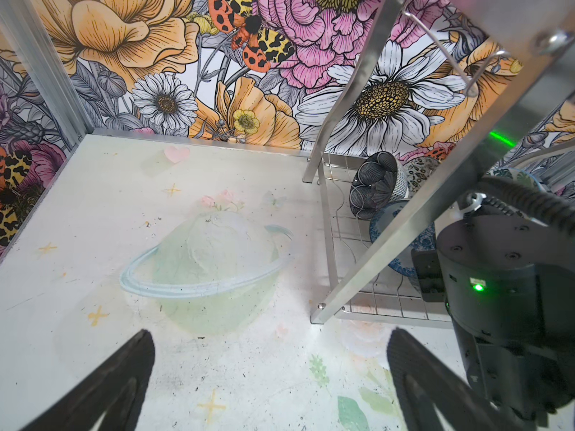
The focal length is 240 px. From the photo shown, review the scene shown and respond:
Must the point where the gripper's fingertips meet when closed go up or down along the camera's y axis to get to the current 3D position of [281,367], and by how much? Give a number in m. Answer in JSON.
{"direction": "down", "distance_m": 0.140}

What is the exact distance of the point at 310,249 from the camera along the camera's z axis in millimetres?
433

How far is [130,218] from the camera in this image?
0.396 meters

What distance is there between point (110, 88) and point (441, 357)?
72.8 centimetres

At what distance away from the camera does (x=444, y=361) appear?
37.5 cm

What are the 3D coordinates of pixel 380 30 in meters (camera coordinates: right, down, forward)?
(0.098, -0.183, 0.257)

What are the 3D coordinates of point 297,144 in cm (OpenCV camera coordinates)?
(2.0, -16.5, 59.1)

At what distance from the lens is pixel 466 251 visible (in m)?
0.155

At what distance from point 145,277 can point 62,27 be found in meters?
0.417

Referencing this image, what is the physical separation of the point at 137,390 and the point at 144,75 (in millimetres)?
526

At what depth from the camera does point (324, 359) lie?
1.124 ft

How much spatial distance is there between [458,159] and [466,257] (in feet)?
0.184

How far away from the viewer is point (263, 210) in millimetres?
459

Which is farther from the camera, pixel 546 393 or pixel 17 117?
pixel 17 117

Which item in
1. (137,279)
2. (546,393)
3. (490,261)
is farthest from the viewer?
(137,279)

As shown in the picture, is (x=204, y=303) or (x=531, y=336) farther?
(x=204, y=303)

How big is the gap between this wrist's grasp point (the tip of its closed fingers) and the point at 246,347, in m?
0.267

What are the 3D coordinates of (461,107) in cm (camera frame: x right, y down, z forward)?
(37.3, -21.9, 53.9)

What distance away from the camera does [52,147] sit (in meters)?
0.446

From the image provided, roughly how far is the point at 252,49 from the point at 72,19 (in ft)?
0.974

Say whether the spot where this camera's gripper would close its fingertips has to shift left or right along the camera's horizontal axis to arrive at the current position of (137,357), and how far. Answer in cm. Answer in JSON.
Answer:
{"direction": "left", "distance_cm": 4.4}

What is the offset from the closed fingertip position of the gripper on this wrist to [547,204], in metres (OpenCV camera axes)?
(0.116, -0.052, 0.013)

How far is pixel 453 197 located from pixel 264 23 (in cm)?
39.9

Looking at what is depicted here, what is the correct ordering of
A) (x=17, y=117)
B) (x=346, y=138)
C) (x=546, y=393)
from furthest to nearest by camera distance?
1. (x=346, y=138)
2. (x=17, y=117)
3. (x=546, y=393)

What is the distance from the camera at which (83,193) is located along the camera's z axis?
0.403m

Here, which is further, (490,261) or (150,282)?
(150,282)

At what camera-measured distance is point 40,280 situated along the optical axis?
0.319 m
